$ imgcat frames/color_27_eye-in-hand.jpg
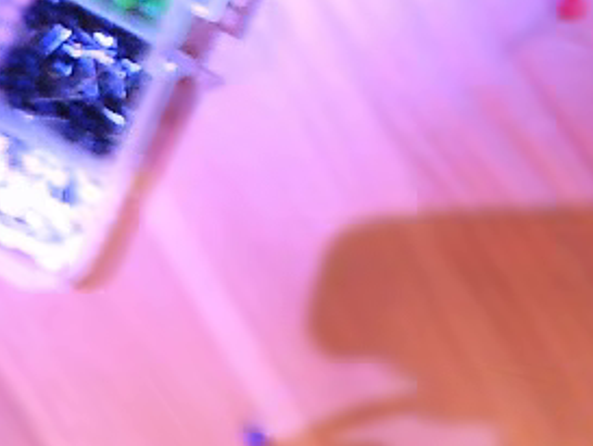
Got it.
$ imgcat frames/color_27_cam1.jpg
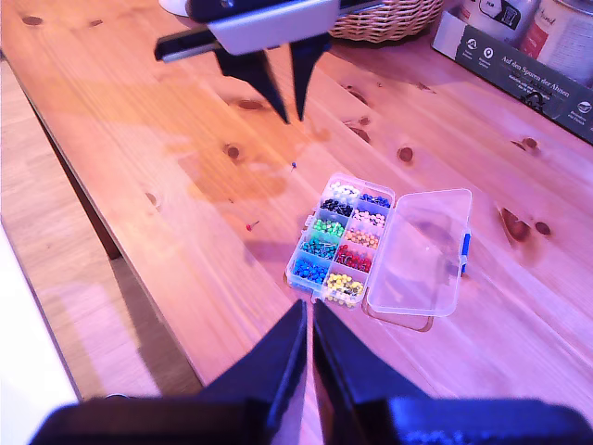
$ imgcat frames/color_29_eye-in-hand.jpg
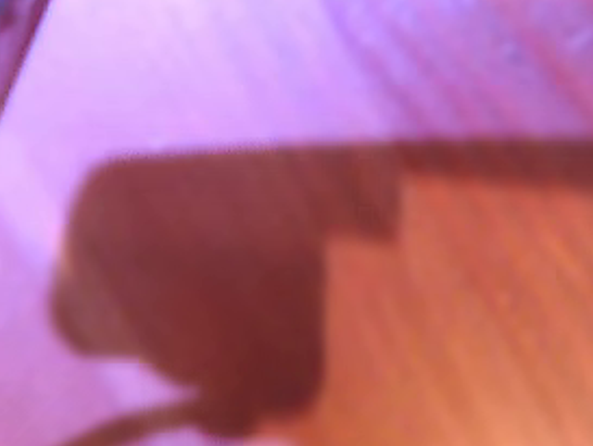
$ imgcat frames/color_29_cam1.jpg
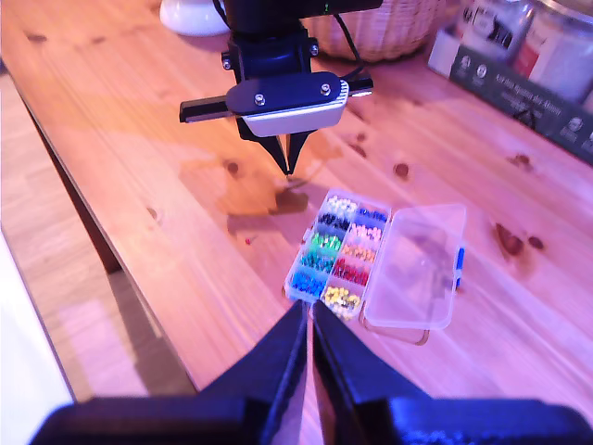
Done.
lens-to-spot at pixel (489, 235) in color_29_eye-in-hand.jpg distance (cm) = 12.1
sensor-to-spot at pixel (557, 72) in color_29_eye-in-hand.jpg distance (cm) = 11.7
